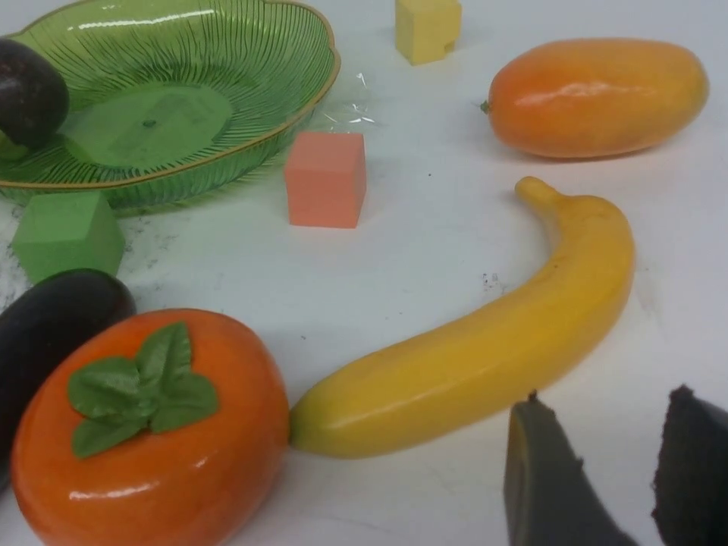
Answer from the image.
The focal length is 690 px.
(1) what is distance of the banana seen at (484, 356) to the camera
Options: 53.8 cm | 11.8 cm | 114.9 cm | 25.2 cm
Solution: 25.2 cm
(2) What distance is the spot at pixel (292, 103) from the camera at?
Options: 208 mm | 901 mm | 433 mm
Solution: 433 mm
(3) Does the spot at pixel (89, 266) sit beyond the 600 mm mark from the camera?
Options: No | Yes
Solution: No
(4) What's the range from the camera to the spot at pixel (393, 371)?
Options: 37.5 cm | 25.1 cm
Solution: 25.1 cm
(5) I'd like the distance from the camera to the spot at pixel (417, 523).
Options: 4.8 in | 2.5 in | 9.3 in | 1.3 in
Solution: 9.3 in
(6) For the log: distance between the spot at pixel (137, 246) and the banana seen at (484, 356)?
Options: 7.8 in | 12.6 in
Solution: 7.8 in
